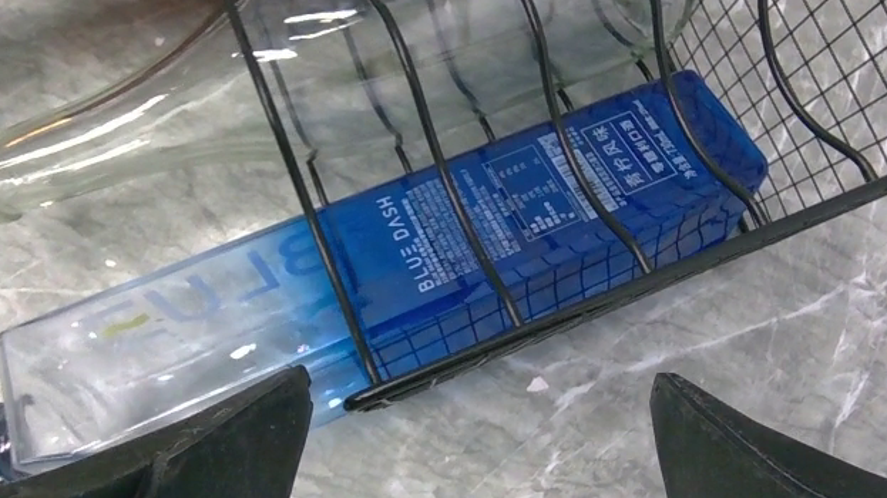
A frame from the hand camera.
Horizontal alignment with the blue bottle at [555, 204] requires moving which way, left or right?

Right

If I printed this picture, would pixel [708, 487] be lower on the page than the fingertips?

Yes

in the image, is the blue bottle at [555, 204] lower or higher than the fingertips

Higher

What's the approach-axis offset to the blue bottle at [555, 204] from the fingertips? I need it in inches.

3.6 inches

